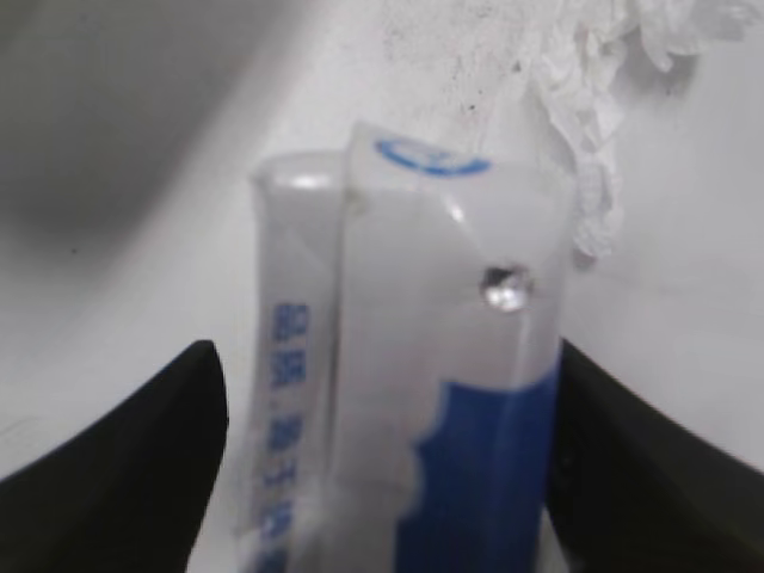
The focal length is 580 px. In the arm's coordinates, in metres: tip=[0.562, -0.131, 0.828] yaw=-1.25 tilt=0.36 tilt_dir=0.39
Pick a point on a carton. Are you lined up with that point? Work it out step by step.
Carton: at (418, 394)
Spot straight below the gripper: (378, 387)
Gap right in the image ~ 0.005 m
Gap up in the image ~ 0.016 m
Image right, in the arm's axes = (cos(yaw), sin(yaw)) = (cos(-1.25), sin(-1.25)) = (0.315, -0.949)
Image up, in the arm's axes = (-sin(yaw), cos(yaw)) = (0.949, 0.315)
Move = gap right * image right + gap up * image up = 0.005 * (0.315, -0.949) + 0.016 * (0.949, 0.315) = (0.017, 0.000) m
Target = tip + move = (0.562, -0.131) + (0.017, 0.000) = (0.579, -0.131) m
Length of the move = sqrt(0.017**2 + 0.000**2) = 0.017 m
Lined up (within 0.02 m)? 0.017 < 0.02, so yes
